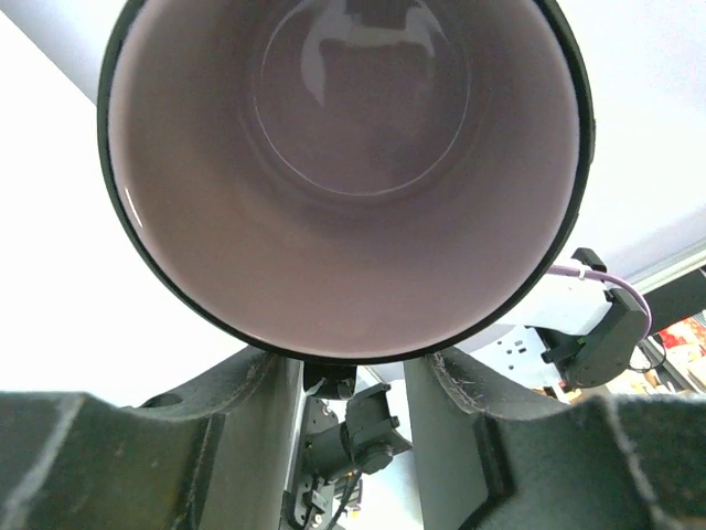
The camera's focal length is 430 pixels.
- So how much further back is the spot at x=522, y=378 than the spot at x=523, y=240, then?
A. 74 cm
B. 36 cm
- B
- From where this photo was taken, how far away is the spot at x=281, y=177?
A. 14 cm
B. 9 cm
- A
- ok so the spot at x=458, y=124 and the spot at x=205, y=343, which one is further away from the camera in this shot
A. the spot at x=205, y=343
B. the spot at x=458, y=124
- A
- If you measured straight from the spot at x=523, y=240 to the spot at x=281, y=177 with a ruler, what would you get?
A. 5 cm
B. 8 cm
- B
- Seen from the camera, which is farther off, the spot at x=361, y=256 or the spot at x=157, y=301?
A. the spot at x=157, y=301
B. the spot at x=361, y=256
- A
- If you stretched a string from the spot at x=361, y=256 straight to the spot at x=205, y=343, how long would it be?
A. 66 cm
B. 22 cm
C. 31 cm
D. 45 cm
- D
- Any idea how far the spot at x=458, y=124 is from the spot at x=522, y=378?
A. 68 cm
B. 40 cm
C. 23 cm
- B
